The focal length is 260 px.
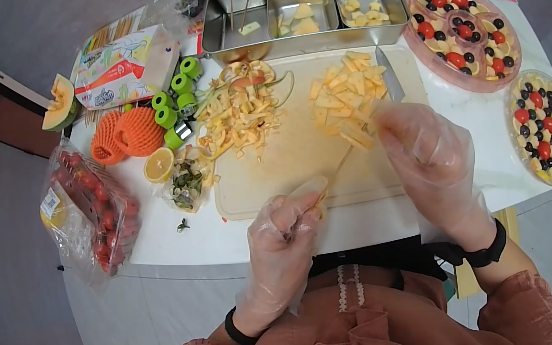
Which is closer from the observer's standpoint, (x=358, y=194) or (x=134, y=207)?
(x=358, y=194)

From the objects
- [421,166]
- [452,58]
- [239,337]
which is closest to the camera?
[421,166]

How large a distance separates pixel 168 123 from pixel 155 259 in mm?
224

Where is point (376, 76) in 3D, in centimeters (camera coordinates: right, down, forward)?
(13.9, -13.6, 32.9)

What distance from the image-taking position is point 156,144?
15.39 inches

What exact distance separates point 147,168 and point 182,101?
4.72 inches

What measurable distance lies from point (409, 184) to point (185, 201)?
295 millimetres

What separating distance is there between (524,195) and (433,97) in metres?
0.23

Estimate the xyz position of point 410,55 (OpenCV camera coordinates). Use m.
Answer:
(0.210, -0.190, 0.348)

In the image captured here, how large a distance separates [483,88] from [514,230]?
1.642 ft

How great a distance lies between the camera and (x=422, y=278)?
0.37 m

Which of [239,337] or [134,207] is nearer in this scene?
[239,337]

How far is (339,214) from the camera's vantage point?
0.34 metres

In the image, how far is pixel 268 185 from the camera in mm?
367

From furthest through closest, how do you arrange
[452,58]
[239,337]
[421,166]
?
[452,58], [239,337], [421,166]

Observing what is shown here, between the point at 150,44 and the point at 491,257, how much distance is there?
1.842ft

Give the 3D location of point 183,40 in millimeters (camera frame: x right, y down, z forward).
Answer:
(-200, -255, 453)

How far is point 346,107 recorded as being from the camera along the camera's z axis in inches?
13.74

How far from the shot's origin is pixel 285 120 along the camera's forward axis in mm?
374

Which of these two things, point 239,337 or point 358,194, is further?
point 358,194

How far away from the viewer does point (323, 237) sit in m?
0.35

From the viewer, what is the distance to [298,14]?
1.315 feet

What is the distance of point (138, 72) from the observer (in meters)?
0.34
